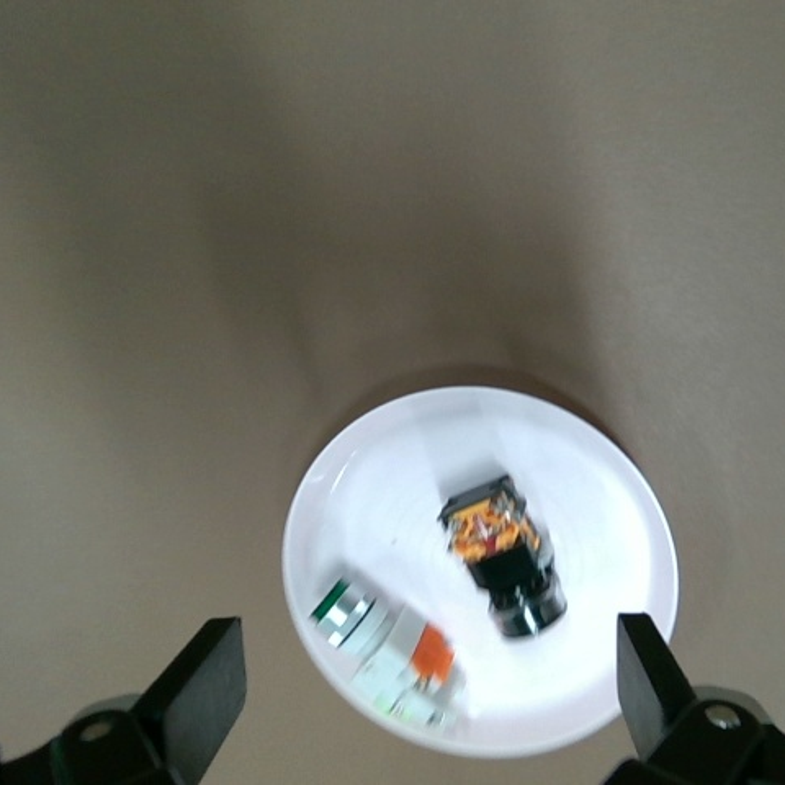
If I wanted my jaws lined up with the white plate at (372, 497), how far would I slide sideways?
Left: 0.036 metres.
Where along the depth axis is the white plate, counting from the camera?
0.306 metres.
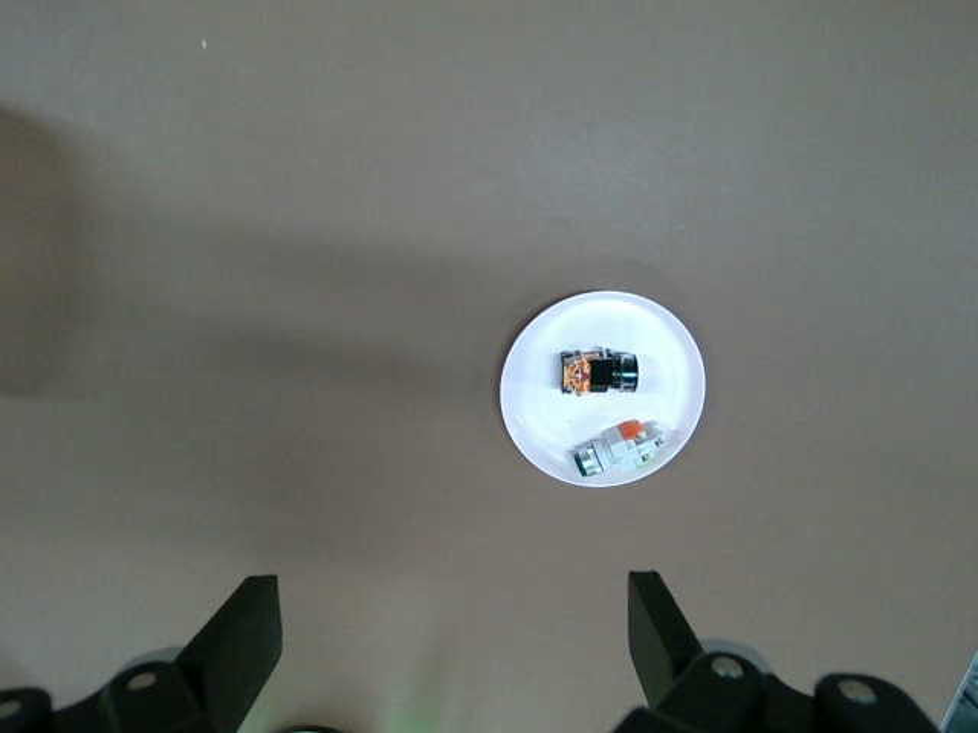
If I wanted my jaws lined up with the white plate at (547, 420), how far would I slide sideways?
Right: 0.066 metres.
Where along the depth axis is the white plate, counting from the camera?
0.554 metres.
